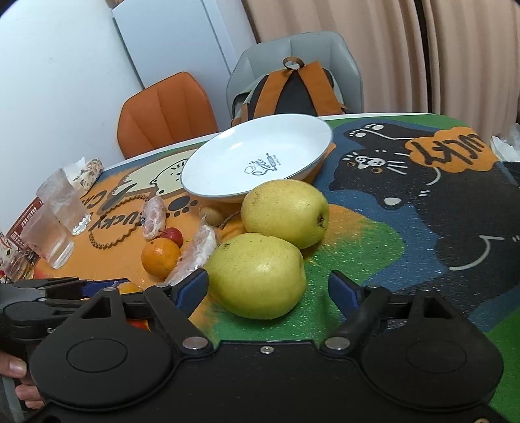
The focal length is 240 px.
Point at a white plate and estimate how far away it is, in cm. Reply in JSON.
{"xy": [257, 152], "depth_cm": 37.2}
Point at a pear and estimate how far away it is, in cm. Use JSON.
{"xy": [255, 272], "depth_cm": 15.0}
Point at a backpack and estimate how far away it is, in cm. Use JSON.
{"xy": [305, 90], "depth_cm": 63.7}
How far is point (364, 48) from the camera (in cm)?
108.2
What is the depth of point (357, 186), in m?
0.260
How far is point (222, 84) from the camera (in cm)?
100.2
